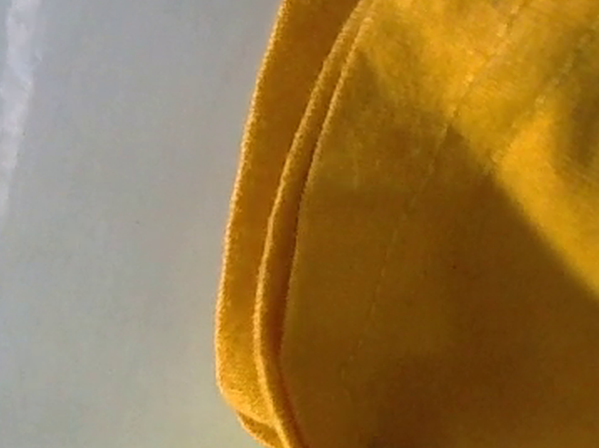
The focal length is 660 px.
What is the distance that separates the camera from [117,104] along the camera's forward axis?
7.8cm

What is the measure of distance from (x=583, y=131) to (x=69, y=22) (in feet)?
0.191

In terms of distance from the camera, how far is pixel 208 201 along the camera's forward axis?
0.082m

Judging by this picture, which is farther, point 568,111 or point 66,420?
point 66,420

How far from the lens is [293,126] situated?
76mm

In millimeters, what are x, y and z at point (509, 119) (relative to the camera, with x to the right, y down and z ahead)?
(24, -12, 73)

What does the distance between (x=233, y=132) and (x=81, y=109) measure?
1.8 centimetres

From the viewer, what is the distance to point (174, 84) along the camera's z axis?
0.077 m

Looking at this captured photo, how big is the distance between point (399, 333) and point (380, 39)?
34 millimetres

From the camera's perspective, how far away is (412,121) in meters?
0.074

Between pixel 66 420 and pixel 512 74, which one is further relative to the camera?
pixel 66 420

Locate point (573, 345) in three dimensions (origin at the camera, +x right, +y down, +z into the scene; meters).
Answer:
(0.035, 0.016, 0.082)

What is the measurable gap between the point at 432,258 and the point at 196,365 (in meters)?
0.035

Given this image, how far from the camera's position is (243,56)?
7.6 centimetres

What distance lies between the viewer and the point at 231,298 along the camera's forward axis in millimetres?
81

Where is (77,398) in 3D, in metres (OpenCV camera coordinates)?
(-0.031, 0.024, 0.091)

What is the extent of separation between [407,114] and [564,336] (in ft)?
0.115

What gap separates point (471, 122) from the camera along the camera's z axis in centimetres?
7.3

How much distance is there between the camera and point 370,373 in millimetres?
79

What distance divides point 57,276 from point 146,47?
3.1 centimetres
